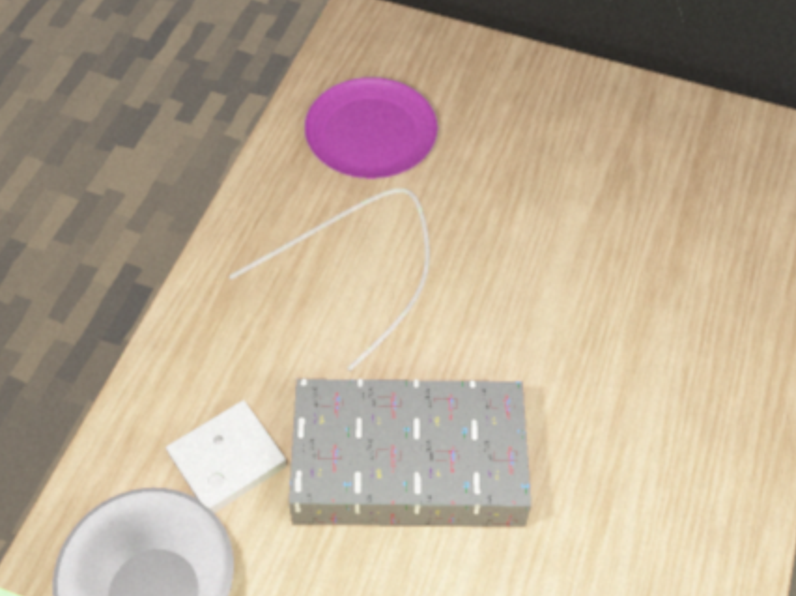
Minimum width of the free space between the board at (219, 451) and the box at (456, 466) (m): 0.008 meters
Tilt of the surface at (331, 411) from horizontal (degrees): 0°
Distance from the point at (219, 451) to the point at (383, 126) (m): 0.430 meters
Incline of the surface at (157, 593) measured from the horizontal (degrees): 0°
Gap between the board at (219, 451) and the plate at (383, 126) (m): 0.286 meters
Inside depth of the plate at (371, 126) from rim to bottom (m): 0.012 meters
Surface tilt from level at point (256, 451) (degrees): 0°
